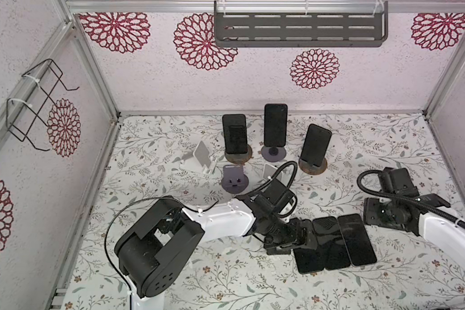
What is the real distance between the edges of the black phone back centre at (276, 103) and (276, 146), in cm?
14.2
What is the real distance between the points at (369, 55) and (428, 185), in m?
0.460
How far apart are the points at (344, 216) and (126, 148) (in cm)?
74.7
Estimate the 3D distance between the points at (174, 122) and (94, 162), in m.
0.305
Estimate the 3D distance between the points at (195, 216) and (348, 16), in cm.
74.3
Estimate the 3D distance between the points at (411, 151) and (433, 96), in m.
0.249
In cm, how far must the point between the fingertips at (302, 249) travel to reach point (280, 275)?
8.8
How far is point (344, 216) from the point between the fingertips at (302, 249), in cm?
17.7
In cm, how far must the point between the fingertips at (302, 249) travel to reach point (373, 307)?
21.6
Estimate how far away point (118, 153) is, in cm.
112.4
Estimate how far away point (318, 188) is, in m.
1.039
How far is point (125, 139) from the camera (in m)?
1.163
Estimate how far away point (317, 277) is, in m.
0.867
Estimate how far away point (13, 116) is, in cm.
72.6
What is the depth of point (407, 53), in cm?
110.4
